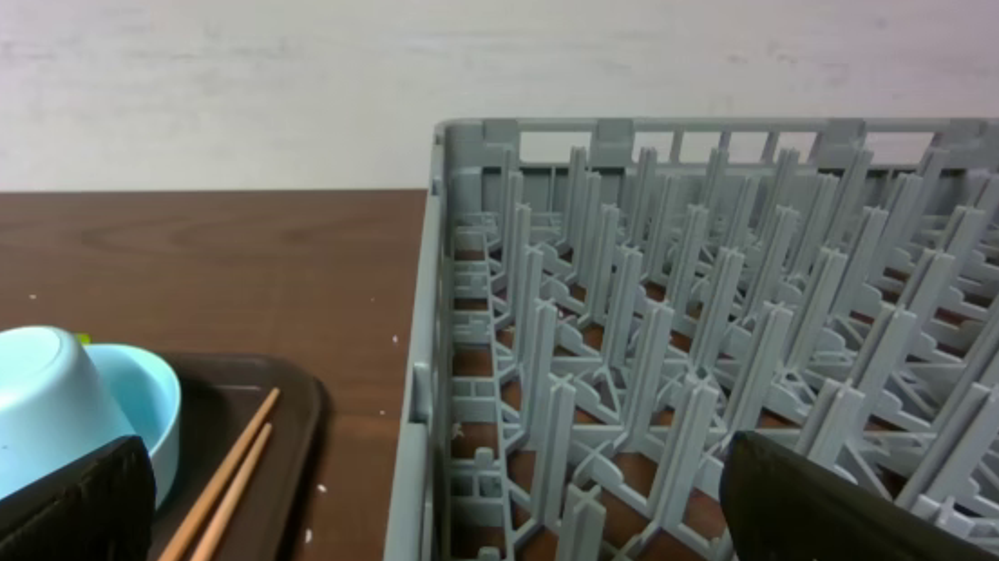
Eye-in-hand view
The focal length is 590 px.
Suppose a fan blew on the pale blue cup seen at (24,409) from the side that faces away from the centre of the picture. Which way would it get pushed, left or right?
right

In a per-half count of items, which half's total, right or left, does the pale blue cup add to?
left

